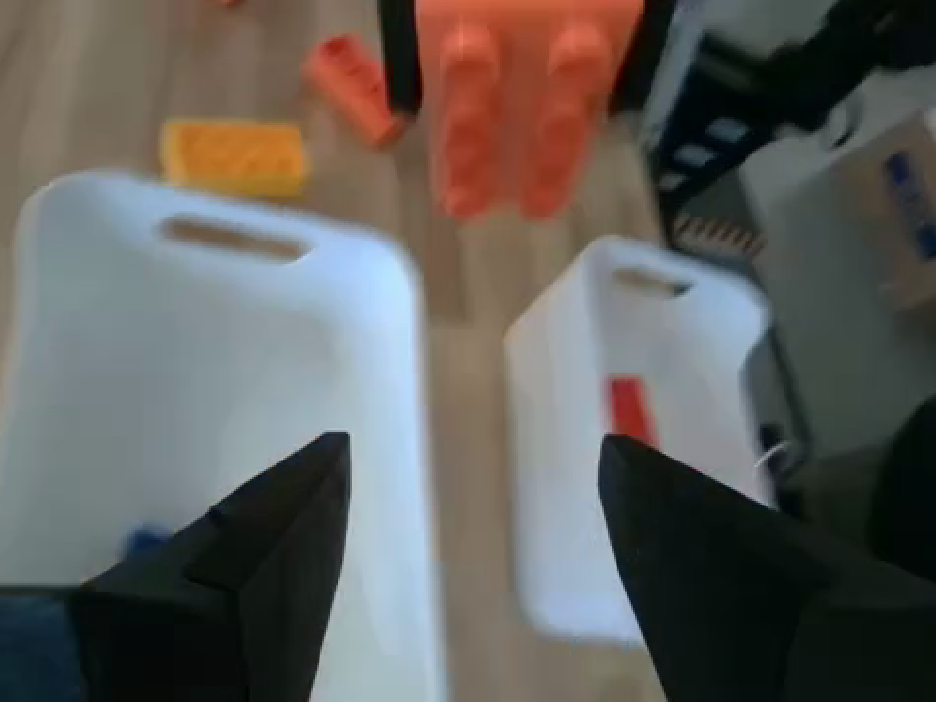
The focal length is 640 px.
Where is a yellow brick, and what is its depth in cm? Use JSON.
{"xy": [239, 157], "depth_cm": 31.5}
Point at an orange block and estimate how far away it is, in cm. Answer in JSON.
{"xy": [342, 73], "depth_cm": 36.8}
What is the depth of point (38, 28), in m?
0.31
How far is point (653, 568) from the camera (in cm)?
8.9
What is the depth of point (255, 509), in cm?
7.4
